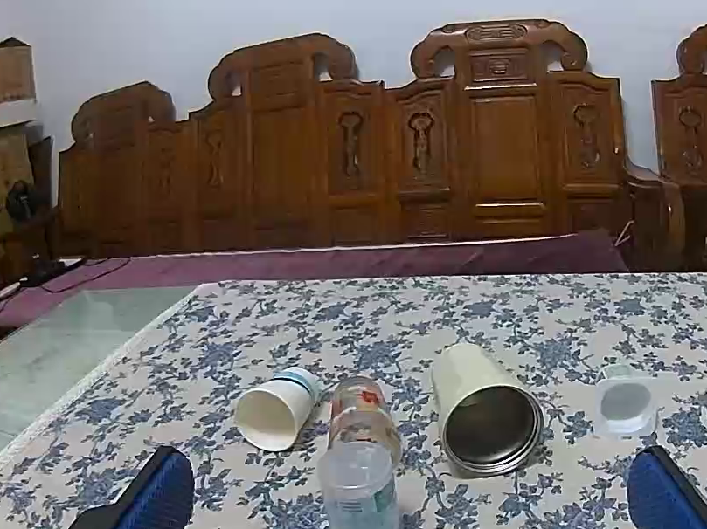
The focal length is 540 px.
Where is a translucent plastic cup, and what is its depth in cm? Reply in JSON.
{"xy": [362, 499], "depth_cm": 35.5}
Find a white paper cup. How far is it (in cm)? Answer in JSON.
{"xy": [276, 410], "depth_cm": 51.1}
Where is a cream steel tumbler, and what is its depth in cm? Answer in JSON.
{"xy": [486, 410], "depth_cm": 49.5}
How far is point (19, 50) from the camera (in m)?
1.679
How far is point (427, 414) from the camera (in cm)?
56.7
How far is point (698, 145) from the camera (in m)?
1.378
